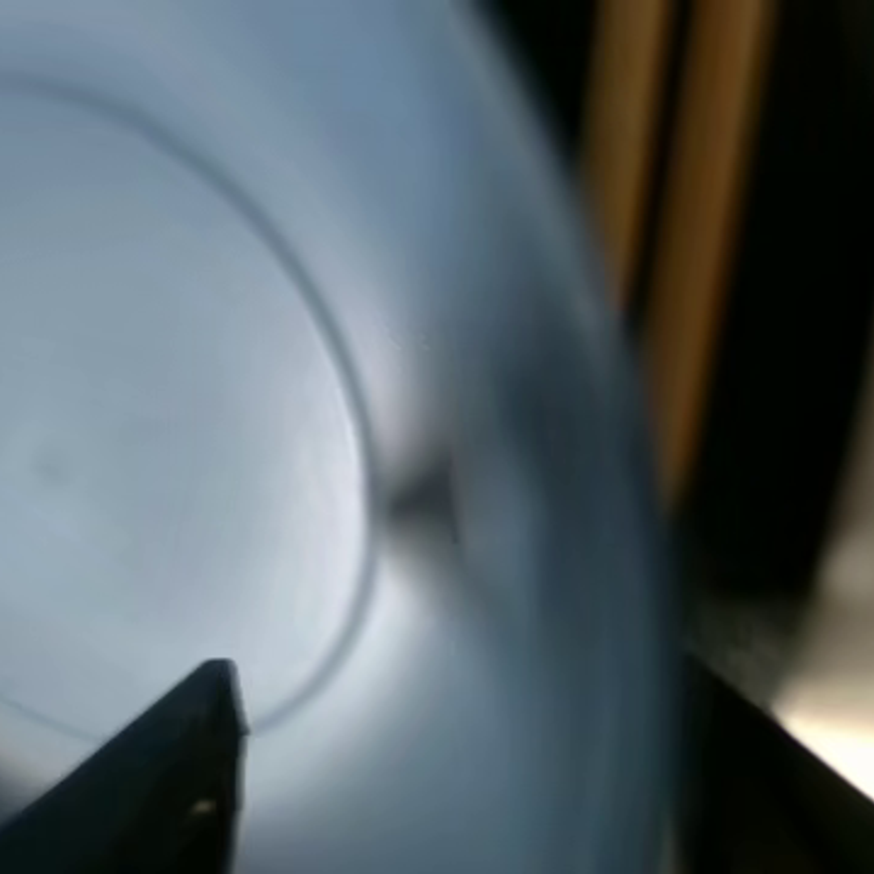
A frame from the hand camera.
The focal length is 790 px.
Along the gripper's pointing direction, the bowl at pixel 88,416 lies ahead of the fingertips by 43 mm.
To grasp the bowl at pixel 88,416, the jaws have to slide left.
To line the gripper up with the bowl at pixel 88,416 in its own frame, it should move 56 mm left and 22 mm up.
